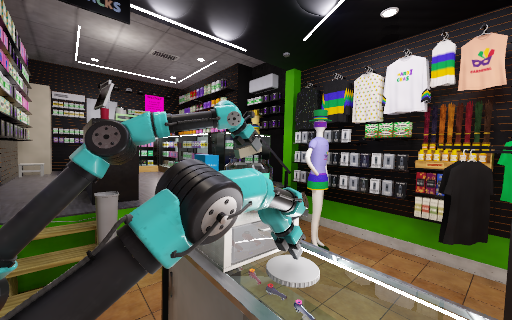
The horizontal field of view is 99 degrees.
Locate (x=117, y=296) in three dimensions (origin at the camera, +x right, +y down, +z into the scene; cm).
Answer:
(-17.2, 16.9, 27.5)

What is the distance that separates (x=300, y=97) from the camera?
159.65 inches

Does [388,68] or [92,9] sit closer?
[92,9]

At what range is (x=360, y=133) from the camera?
3524mm

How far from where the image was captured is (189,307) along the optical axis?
903 mm

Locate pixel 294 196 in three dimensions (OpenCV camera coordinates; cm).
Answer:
(10.4, 9.9, 60.3)

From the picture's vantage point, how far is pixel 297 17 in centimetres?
264.2

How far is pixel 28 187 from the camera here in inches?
139.25

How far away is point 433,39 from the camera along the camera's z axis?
2.814m

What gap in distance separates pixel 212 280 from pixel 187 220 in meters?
0.505

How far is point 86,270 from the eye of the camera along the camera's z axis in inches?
10.38

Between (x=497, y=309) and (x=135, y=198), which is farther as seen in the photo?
(x=135, y=198)

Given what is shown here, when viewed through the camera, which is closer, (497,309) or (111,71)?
(497,309)

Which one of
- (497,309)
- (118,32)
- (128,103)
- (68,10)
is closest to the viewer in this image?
(497,309)

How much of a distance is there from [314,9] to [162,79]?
18.117 ft

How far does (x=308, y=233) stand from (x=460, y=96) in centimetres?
272.3

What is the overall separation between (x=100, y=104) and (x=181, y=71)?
3.615 m

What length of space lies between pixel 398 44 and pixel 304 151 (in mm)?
2056

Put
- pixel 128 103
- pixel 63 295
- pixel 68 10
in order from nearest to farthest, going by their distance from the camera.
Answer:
1. pixel 63 295
2. pixel 68 10
3. pixel 128 103

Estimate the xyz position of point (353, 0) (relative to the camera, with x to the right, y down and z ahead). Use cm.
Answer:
(101.8, -166.5, 232.0)

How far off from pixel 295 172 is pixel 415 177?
1847 mm

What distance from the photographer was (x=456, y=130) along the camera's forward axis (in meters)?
2.564

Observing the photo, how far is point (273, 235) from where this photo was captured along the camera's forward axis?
2.399 feet
